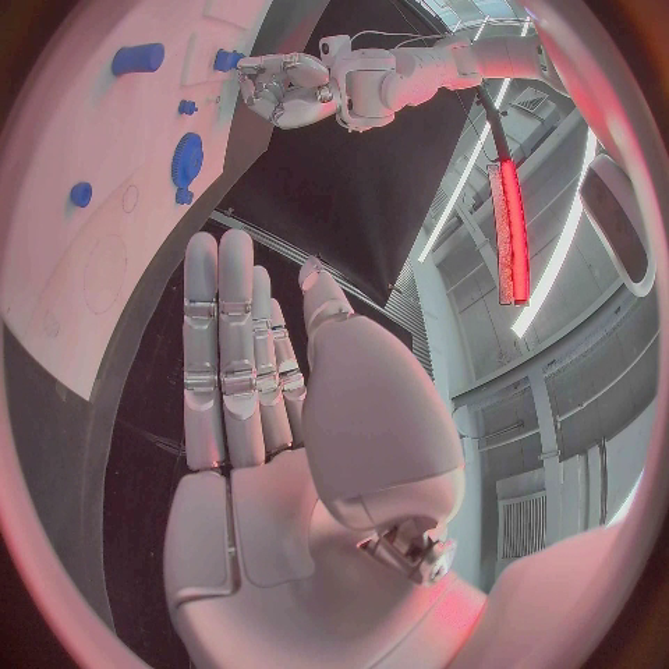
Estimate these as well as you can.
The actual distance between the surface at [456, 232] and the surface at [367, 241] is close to 2.4 meters.
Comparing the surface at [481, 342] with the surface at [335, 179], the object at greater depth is the surface at [481, 342].
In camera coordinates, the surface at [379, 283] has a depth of 1.4 meters.
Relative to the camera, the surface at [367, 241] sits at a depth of 1.2 meters.
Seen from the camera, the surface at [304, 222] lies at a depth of 1.1 meters.
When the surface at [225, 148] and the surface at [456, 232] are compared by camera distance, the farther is the surface at [456, 232].
